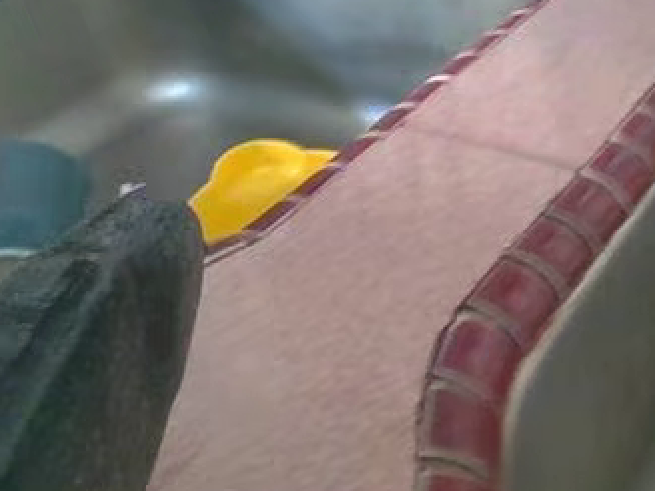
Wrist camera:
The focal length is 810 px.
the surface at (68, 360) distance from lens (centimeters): 6.7
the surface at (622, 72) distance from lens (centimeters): 25.8
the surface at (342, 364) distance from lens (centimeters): 17.9
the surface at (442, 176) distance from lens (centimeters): 23.0
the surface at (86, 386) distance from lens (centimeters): 7.0
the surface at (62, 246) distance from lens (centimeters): 8.2
